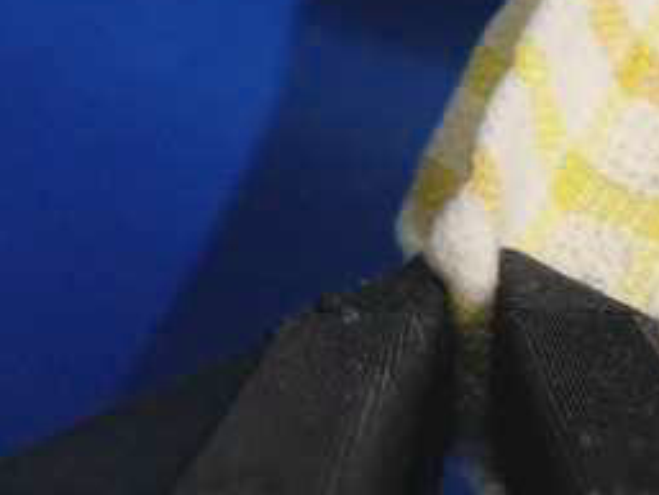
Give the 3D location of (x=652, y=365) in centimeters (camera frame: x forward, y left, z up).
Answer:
(11.9, -2.4, -0.9)

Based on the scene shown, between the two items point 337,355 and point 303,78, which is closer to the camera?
point 337,355

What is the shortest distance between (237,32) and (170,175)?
20 millimetres

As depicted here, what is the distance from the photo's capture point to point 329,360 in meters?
0.123

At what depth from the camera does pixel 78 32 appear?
194 mm

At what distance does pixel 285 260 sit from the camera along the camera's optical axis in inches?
7.36

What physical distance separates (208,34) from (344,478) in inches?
4.13

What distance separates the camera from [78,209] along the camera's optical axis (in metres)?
0.188

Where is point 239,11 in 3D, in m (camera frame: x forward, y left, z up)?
(0.196, 0.011, 0.028)

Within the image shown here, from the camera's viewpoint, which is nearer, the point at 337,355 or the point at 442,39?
the point at 337,355

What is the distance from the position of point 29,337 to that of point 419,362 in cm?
6.7

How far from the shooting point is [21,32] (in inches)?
7.63

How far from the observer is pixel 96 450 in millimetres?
105

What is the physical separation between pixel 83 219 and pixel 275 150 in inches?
0.92

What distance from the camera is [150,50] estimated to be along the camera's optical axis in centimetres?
19.4

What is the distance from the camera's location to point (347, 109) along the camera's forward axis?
7.61 inches

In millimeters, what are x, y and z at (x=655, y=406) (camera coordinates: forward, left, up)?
(110, -22, -11)

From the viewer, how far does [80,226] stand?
187 mm

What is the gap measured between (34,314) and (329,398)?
0.252ft

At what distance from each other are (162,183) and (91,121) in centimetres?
1.1
